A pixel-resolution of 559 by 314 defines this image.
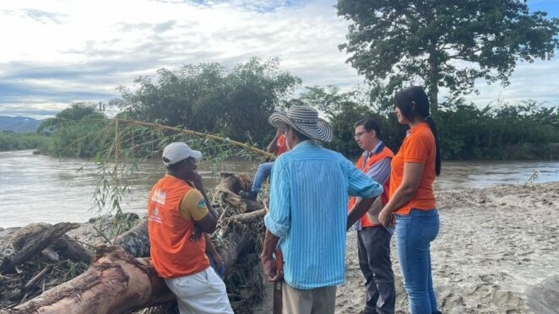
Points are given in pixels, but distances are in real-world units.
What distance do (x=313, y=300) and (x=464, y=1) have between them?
25423 millimetres

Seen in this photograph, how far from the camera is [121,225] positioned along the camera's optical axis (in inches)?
200

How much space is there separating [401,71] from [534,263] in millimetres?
21596

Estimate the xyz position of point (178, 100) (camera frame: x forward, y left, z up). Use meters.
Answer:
(29.39, 6.22, 3.46)

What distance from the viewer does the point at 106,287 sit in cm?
317

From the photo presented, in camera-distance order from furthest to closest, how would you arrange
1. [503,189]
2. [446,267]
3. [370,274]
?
[503,189] → [446,267] → [370,274]

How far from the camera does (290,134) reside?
8.31 feet

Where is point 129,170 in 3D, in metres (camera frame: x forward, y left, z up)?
(4.99, 1.57, -0.14)

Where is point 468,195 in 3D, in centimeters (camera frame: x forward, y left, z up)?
(1134, -439, -89)

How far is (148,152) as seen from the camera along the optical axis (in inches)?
212

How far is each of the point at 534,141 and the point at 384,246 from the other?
1064 inches

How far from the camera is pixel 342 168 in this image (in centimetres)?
253

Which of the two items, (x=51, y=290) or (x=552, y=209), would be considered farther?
(x=552, y=209)

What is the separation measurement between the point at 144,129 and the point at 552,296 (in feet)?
13.6

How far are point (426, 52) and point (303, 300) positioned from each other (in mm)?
24249

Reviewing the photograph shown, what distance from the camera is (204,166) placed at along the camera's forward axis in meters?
6.92

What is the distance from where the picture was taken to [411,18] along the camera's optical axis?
25306 mm

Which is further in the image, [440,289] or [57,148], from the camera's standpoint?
[57,148]

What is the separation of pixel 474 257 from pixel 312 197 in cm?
364

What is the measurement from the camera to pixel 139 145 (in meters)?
5.03

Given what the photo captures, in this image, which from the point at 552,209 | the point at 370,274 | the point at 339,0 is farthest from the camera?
the point at 339,0

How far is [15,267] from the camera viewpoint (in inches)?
166
